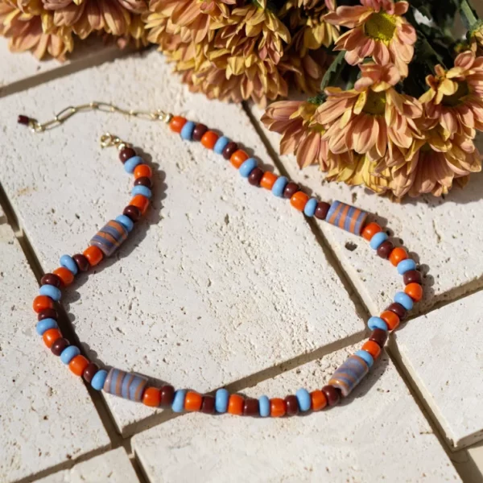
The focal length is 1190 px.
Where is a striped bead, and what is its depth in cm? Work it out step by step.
Pixel: (125, 385)
Edge pixels: (105, 379), (143, 390)
Apparent size = sqrt((143 - 105)**2 + (390 - 379)**2) = 40 px
Physical size ~ 1.6 cm
Distance from the camera = focal length * physical size / apparent size = 1190 * 1.6 / 40 = 47.6 cm
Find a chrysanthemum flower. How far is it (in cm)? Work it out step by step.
Pixel: (369, 114)
Edge pixels: (324, 125), (419, 102)
Apparent size = sqrt((419 - 324)**2 + (125 - 102)**2) = 98 px
Physical size ~ 3.8 cm
Distance from the camera = focal length * physical size / apparent size = 1190 * 3.8 / 98 = 46.1 cm
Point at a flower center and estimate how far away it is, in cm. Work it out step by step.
Pixel: (381, 26)
Edge pixels: (364, 27), (395, 25)
Apparent size = sqrt((395 - 364)**2 + (27 - 25)**2) = 31 px
Physical size ~ 1.2 cm
Distance from the camera = focal length * physical size / apparent size = 1190 * 1.2 / 31 = 46.1 cm
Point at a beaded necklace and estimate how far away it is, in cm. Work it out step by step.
Pixel: (128, 221)
Edge pixels: (60, 257), (395, 328)
Apparent size = sqrt((395 - 60)**2 + (328 - 257)**2) = 342 px
Physical size ~ 14.4 cm
Distance from the camera = focal length * physical size / apparent size = 1190 * 14.4 / 342 = 50.1 cm
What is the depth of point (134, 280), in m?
0.51
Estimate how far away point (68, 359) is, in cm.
48.5
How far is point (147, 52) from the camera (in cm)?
57.3
